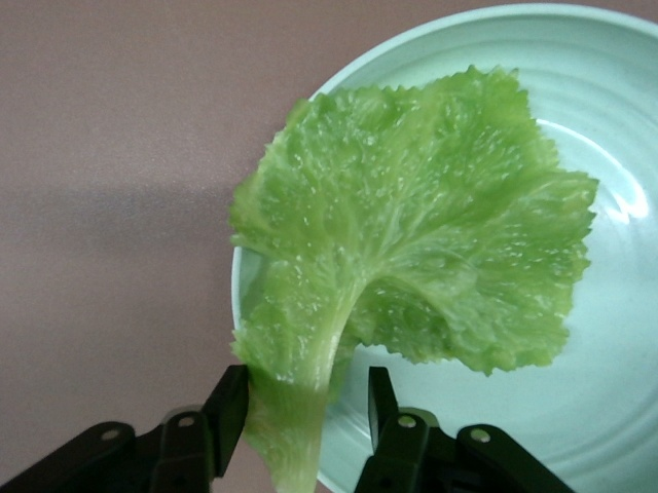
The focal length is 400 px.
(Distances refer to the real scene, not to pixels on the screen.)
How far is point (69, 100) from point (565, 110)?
210 millimetres

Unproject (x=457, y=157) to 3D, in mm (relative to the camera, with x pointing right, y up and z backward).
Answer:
(42, 31, -134)

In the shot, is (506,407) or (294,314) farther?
(506,407)

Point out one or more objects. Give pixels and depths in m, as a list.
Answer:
- plate (587,412): 0.162 m
- leaf (412,236): 0.135 m

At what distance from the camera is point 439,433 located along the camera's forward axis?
117 mm

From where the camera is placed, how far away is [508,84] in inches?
5.22

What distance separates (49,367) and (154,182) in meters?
0.112

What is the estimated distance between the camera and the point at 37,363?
7.93 inches

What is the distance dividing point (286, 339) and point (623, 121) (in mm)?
143

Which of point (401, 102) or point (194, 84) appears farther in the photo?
point (194, 84)

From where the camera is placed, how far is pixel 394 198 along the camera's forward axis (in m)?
0.134

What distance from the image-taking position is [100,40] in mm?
176

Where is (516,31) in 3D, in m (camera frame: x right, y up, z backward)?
(0.061, 0.073, -0.132)

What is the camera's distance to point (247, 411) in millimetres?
153

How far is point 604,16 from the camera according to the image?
0.123 m

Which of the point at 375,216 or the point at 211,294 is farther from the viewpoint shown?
the point at 211,294

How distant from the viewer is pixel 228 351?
0.185m

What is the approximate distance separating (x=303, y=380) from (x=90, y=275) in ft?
0.410
